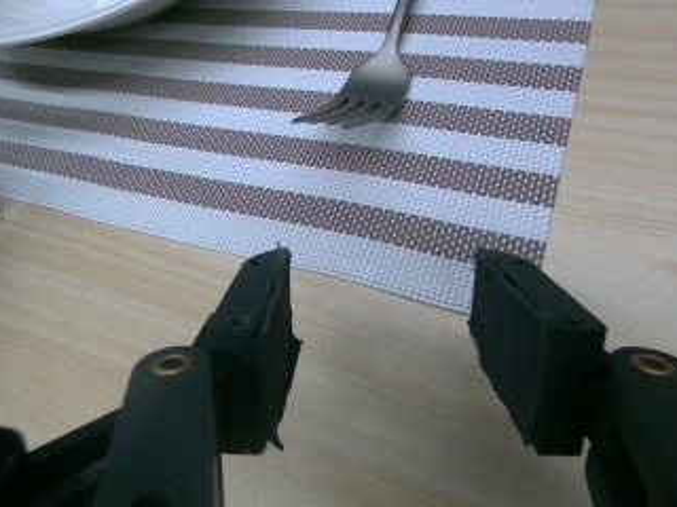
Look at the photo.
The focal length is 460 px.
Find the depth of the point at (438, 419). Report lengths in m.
about 0.113 m
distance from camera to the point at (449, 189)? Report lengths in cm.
about 14.1 cm
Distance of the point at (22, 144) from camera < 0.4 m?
yes
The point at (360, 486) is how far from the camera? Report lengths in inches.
about 4.3 in
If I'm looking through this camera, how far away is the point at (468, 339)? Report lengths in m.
about 0.120 m
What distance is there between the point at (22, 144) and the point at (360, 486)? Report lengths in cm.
about 19.8 cm
